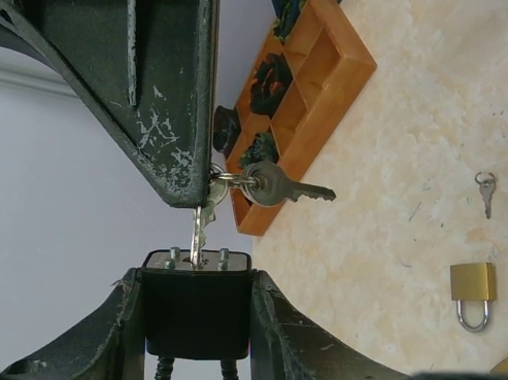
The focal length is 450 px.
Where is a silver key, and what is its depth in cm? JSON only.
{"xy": [486, 181], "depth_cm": 38.1}
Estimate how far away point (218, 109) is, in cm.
87.5
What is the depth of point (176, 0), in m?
0.128
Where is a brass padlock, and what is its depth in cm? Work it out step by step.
Pixel: (474, 276)
Edge pixels: (473, 263), (473, 332)
Size in pixels = 332 - 263 = 69 px
Actual size ≈ 5.9 cm
Distance from the camera = focal length * actual size / size in pixels = 450 * 5.9 / 69 = 38.5 cm
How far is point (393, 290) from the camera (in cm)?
47.1
